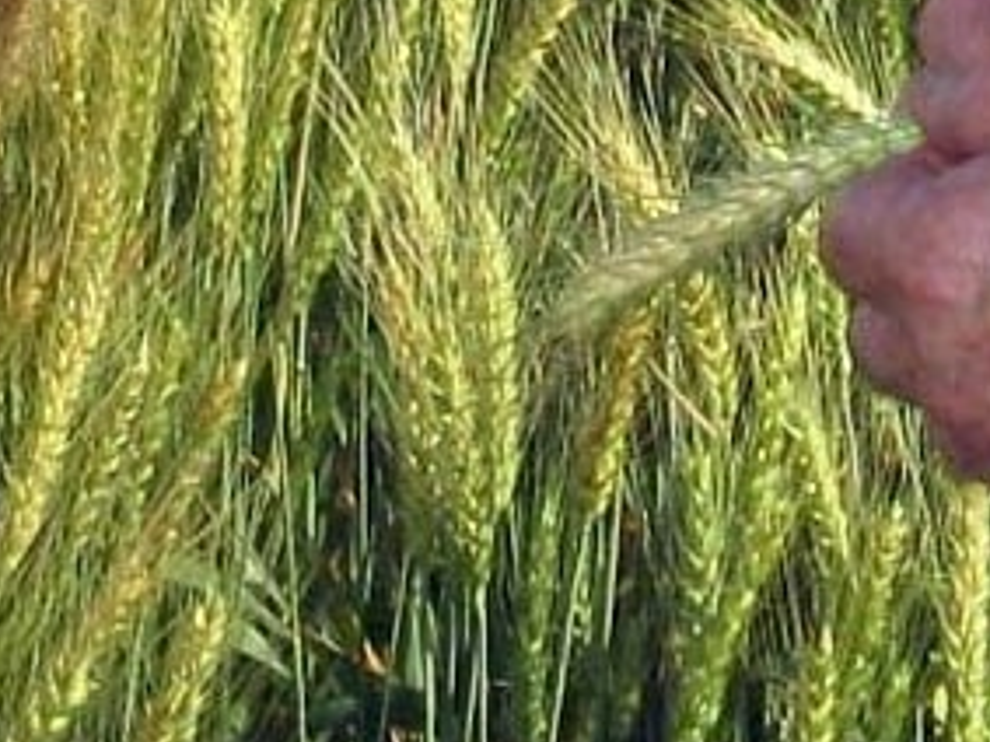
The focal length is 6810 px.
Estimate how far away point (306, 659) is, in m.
2.114
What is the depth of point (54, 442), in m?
1.782
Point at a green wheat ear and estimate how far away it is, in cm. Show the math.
Position in the image: (725, 222)
Endpoints: (543, 323), (911, 120)
Apparent size = √((911 − 543)² + (323 − 120)²) = 420 px
Actual size ≈ 11.0 cm
Depth = focal length × actual size ÷ apparent size = 6810 × 11.0 ÷ 420 = 178.4 cm
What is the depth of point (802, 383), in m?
1.894
